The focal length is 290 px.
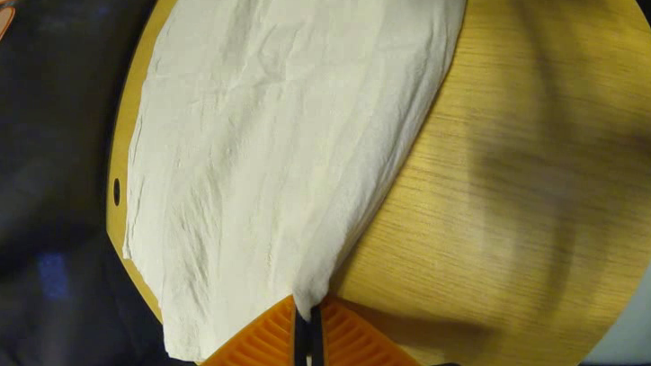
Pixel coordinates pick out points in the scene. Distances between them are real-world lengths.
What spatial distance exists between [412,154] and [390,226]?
3.5cm

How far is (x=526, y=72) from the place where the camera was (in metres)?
0.080

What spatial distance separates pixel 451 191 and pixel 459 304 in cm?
5.2

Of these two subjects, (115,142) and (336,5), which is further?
(115,142)

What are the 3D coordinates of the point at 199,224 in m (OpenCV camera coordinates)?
(-0.093, 0.035, 0.196)

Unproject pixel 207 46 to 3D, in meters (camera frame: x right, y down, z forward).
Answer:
(-0.102, -0.136, 0.210)

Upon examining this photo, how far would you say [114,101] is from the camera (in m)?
0.463

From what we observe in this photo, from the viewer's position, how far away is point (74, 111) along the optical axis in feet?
1.263

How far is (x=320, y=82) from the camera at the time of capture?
0.440 feet

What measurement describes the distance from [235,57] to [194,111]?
2.56 inches

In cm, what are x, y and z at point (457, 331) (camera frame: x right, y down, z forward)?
(5.5, 7.0, 9.6)

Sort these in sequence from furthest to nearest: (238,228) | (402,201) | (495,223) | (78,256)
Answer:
(78,256) > (238,228) > (402,201) > (495,223)

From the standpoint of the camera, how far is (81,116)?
403 millimetres

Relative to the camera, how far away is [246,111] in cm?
16.6

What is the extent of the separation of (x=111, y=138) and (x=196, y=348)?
1.680 feet

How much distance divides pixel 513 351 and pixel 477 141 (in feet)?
0.322

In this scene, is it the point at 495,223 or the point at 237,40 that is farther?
the point at 237,40

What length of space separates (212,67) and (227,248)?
6.13 inches

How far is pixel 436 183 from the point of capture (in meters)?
0.105

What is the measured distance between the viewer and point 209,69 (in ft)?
0.661

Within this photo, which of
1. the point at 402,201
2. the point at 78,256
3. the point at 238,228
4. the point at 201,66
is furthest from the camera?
the point at 78,256

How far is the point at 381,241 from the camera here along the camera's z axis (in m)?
0.119

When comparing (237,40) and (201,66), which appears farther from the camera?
(201,66)
